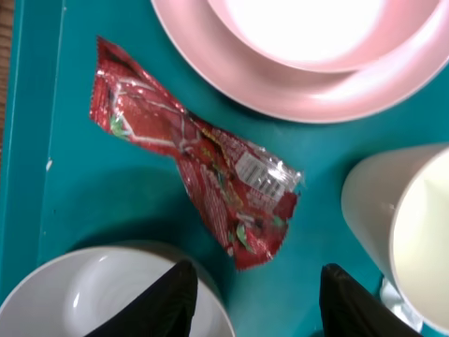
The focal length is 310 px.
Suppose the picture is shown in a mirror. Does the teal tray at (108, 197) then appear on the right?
Yes.
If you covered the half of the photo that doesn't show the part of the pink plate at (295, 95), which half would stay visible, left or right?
Right.
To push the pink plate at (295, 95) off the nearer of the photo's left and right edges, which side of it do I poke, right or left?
Left.
